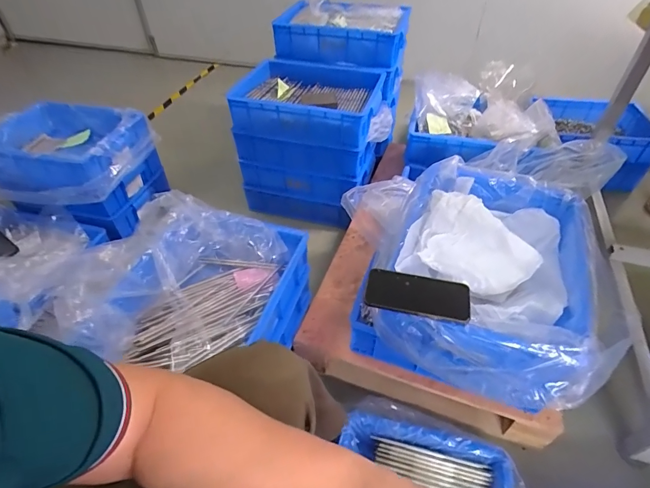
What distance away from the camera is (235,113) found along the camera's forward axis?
1.085m

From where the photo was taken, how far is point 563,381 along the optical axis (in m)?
0.543

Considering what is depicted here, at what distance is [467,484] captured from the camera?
72.2cm

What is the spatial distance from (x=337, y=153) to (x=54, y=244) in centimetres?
94.3

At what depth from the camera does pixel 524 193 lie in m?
0.785

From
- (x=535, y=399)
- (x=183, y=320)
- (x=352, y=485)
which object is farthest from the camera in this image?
(x=183, y=320)

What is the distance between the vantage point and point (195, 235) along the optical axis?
0.795 m

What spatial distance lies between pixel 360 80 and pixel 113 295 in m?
0.879

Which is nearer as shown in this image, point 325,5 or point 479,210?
point 479,210

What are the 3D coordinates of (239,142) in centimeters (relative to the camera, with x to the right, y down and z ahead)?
(-26.1, -31.1, 115.8)

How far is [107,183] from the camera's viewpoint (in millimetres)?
1124

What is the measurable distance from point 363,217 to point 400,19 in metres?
0.582

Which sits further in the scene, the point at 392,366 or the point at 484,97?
the point at 484,97

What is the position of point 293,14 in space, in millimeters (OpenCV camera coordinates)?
(-102, -733, 1208)

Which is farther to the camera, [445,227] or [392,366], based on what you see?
[392,366]

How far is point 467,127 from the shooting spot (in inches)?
43.29

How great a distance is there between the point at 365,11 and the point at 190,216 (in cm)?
94.2

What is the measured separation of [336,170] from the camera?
1.118 metres

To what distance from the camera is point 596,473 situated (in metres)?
0.848

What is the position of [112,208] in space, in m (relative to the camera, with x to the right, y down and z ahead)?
(-0.672, -0.111, 1.197)

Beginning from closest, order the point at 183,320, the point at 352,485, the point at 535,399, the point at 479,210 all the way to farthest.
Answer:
the point at 352,485 < the point at 535,399 < the point at 479,210 < the point at 183,320

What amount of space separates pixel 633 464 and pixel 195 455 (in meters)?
0.912

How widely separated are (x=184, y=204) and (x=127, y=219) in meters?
0.533
